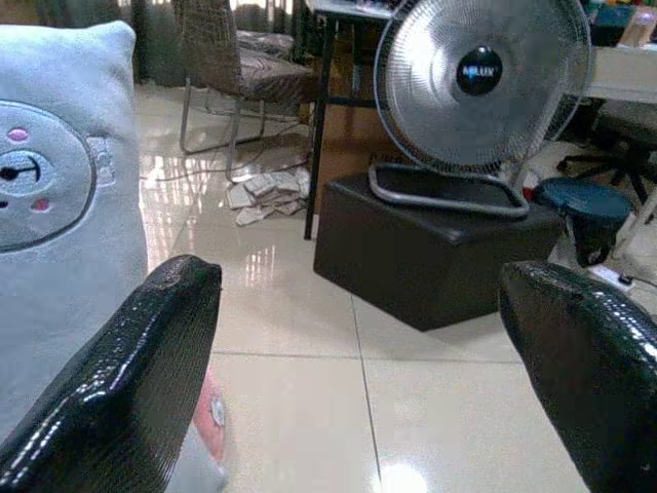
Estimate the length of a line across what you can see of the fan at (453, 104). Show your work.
Real size ≈ 42.8 cm
Edges: (376, 101), (574, 110)
Size in the image = sqrt((574 - 376)^2 + (110 - 101)^2) = 198 px
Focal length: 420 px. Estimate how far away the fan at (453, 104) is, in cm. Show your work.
Depth = focal length * real size / size in the image = 420 * 42.8 / 198 = 90.8 cm
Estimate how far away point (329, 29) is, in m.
1.01
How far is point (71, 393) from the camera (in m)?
0.06
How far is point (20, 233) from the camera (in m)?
0.23
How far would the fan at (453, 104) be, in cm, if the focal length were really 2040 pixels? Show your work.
Depth = focal length * real size / size in the image = 2040 * 42.8 / 198 = 441.0 cm
